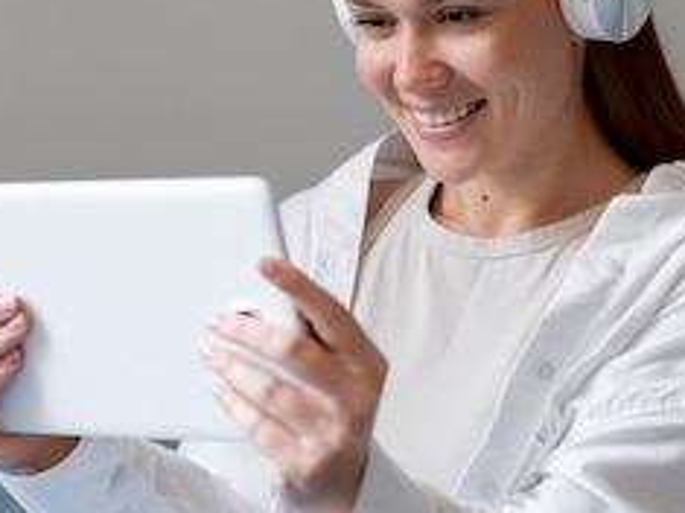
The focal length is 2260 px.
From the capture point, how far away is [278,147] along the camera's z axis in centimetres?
229

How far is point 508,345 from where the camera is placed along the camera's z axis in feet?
5.60

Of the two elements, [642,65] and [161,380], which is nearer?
[161,380]

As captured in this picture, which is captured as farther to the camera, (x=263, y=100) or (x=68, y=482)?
(x=263, y=100)

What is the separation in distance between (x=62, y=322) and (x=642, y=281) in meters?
0.46

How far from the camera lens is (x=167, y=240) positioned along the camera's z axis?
52.9 inches

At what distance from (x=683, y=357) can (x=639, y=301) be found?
67 mm

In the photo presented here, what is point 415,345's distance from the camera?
1748 millimetres

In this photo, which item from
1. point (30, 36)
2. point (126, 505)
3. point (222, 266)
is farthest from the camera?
point (30, 36)

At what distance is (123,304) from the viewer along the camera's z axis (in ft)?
4.54

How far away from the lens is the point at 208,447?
1802 mm

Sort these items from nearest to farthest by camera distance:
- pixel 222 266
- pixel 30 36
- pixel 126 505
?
pixel 222 266, pixel 126 505, pixel 30 36

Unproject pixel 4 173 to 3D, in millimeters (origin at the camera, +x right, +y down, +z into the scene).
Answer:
(-343, -84, 2301)

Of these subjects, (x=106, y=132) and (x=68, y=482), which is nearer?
(x=68, y=482)

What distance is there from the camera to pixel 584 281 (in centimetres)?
166

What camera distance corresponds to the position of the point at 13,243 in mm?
1410

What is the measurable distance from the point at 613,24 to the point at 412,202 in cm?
28

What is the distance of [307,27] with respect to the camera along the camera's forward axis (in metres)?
2.28

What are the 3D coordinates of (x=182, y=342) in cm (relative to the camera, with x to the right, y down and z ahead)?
(-10, 5, 137)

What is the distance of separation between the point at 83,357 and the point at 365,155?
501 millimetres

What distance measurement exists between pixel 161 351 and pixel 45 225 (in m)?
0.10

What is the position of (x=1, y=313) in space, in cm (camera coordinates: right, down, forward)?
(-21, 4, 143)

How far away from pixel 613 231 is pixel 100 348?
457mm
